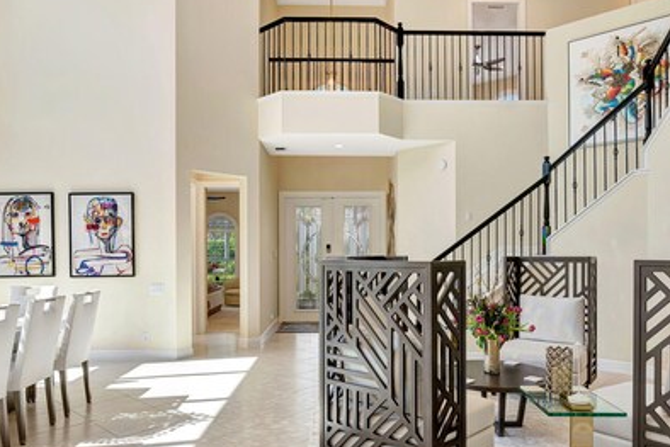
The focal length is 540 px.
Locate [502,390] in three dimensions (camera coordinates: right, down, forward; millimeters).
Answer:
(1096, 1092, 3453)

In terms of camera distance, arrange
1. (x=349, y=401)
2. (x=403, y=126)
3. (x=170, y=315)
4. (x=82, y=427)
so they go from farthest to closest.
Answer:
(x=403, y=126)
(x=170, y=315)
(x=82, y=427)
(x=349, y=401)

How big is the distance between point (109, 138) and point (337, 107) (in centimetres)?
293

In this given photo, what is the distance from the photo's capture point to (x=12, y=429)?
159 inches

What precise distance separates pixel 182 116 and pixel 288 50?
12.3 ft

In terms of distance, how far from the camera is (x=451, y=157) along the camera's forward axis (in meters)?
7.89

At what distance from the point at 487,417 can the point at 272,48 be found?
6892mm

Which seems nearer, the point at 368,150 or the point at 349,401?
the point at 349,401

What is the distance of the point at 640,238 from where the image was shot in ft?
18.1

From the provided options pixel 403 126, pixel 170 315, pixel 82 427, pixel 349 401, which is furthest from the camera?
pixel 403 126

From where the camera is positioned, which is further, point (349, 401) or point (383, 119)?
point (383, 119)

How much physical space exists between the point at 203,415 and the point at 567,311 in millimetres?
3252

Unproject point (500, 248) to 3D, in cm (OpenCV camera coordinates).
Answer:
(217, 34, 704)

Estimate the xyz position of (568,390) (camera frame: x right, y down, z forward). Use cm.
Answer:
(112, 80, 253)

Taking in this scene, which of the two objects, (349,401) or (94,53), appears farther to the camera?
(94,53)

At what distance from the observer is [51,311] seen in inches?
157

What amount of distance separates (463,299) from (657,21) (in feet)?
19.8

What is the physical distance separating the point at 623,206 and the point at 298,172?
595cm

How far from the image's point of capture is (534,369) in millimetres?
3954

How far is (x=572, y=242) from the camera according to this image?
5991mm

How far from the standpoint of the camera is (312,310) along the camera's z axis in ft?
33.4

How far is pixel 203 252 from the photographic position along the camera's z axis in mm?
8553

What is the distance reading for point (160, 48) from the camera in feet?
22.3
